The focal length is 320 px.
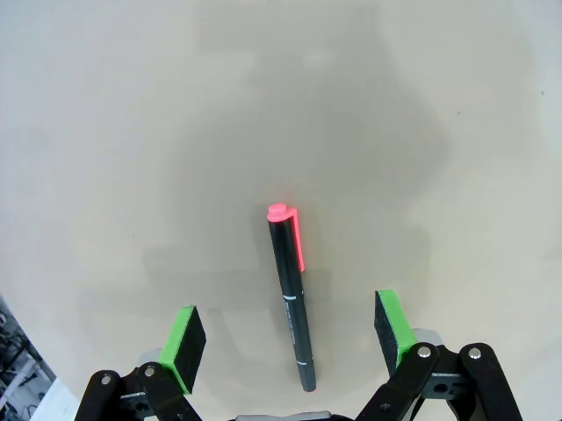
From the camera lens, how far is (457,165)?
0.137 meters

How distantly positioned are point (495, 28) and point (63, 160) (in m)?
0.236

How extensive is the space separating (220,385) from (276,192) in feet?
0.506

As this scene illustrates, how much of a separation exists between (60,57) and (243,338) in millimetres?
197

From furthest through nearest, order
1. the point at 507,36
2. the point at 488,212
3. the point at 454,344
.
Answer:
the point at 454,344 → the point at 488,212 → the point at 507,36

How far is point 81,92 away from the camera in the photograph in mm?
133

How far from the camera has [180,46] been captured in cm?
12.4

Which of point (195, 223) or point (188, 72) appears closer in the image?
point (188, 72)

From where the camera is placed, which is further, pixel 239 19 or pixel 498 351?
pixel 498 351

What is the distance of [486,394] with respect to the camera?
6.9 cm

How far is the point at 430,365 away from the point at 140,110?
0.159 m

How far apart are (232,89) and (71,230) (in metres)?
0.130

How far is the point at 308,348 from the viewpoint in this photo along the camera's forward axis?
0.579 feet

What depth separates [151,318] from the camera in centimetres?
18.7

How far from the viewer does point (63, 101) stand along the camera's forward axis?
135 mm

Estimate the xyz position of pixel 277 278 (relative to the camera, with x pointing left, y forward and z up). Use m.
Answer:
(0.003, 0.167, -0.033)

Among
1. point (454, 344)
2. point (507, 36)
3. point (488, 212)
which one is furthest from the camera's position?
point (454, 344)

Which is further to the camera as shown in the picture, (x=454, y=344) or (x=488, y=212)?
(x=454, y=344)

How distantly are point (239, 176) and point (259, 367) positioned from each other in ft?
0.429

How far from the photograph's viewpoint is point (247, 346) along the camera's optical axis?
0.623 ft

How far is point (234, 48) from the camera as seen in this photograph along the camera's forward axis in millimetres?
124

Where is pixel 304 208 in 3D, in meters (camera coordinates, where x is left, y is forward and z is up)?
(-0.010, 0.151, 0.004)

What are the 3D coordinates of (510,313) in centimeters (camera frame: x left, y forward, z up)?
(-15.7, 17.2, -6.6)
